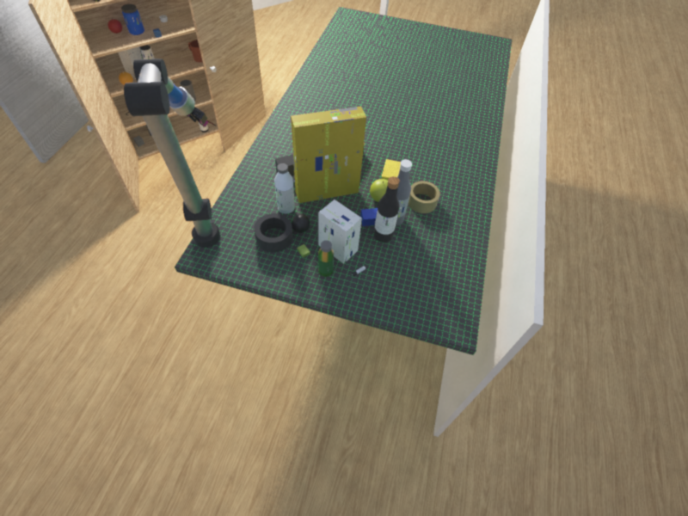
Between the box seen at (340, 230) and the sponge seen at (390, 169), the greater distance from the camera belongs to the sponge.
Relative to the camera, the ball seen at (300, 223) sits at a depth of 4.2 ft.
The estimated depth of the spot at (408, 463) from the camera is 5.5 ft.
